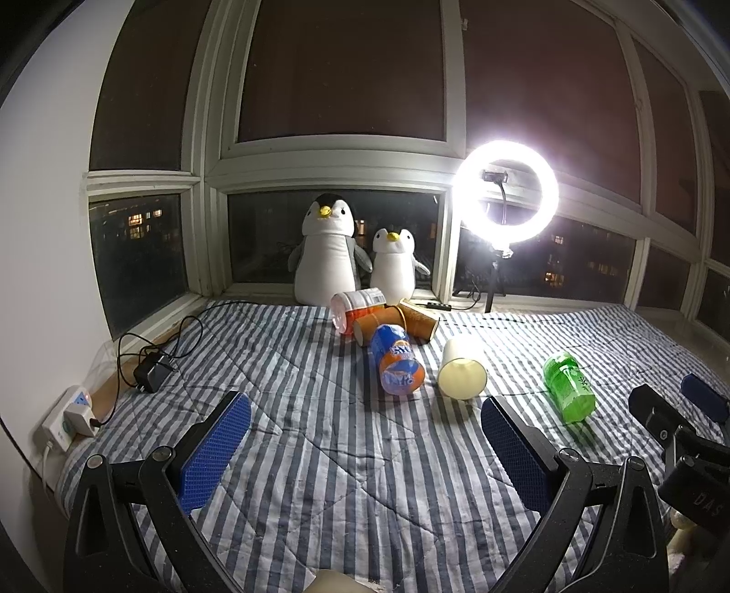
Depth estimate for the spot at column 221, row 389, please.
[1] 14.6 in
[2] 8.2 in
[3] 4.6 in
[4] 2.6 in
1
Depth estimate for the spot at column 185, row 320, please.
[1] 42.0 in
[2] 22.5 in
2
Depth estimate for the spot at column 339, row 442, please.
[1] 26.1 in
[2] 12.0 in
[3] 123.8 in
[4] 56.8 in
2
Depth estimate for the spot at column 557, row 109, please.
[1] 33.5 in
[2] 21.8 in
2
Depth estimate for the spot at column 424, row 303, please.
[1] 51.3 in
[2] 30.6 in
2
Depth estimate for the spot at column 584, row 359, please.
[1] 9.8 in
[2] 18.3 in
[3] 5.2 in
2
Tell me how far into the scene the spot at column 249, row 147 sits, measured from the camera.
[1] 12.0 in
[2] 24.4 in
2
